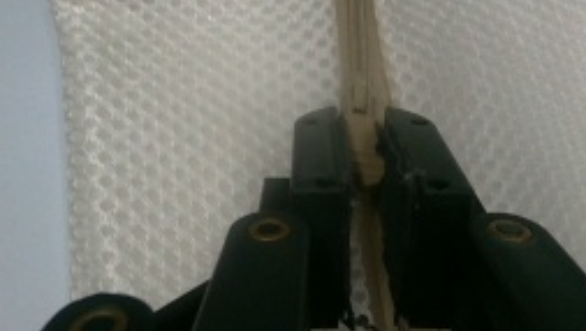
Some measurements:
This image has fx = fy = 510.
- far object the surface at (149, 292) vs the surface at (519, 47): surface at (519, 47)
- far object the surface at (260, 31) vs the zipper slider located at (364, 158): surface at (260, 31)
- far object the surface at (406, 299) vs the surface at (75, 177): surface at (75, 177)
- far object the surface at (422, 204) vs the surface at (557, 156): surface at (557, 156)
